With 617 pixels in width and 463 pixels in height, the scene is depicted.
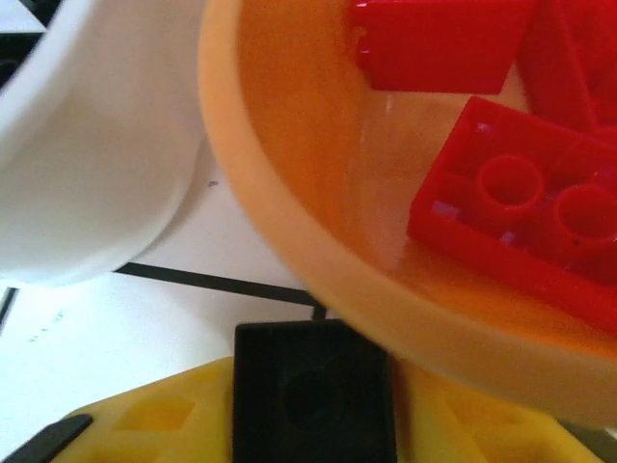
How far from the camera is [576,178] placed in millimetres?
81

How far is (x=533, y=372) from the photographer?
34 mm

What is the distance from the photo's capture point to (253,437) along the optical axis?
0.08 m

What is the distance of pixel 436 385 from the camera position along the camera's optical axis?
7.2cm

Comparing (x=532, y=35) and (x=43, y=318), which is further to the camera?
(x=43, y=318)

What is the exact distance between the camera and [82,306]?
4.57 inches

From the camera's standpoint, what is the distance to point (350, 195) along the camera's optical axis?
10.7 cm

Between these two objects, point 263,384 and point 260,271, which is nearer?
point 263,384

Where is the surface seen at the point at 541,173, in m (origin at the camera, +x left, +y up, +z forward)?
(-0.050, 0.013, 0.081)

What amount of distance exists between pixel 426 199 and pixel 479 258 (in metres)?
0.02

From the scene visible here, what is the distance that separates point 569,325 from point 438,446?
0.166ft

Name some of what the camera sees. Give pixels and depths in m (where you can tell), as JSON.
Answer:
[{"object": "small black lego", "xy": [313, 387], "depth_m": 0.081}, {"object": "orange tray", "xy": [318, 222]}, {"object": "white tray", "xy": [88, 145]}]

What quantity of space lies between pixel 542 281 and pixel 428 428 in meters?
0.04

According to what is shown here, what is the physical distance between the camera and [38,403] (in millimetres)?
108

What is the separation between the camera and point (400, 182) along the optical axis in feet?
0.35

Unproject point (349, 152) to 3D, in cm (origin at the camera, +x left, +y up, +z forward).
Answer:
(-1.2, 2.4, 10.9)

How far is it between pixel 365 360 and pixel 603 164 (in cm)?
6.5
